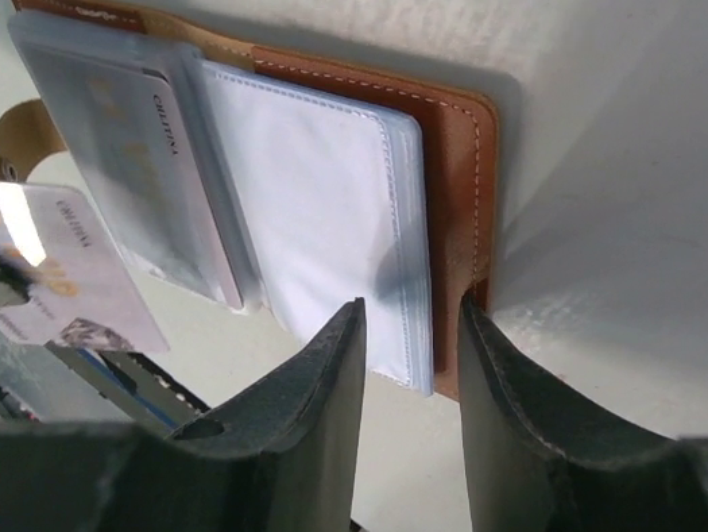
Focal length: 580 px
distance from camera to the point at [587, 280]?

Approximately 122 mm

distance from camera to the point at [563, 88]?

Approximately 97 mm

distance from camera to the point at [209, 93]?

Approximately 144 mm

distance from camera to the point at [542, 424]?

Approximately 74 mm

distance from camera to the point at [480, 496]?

Approximately 96 mm

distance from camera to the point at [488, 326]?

Approximately 122 mm

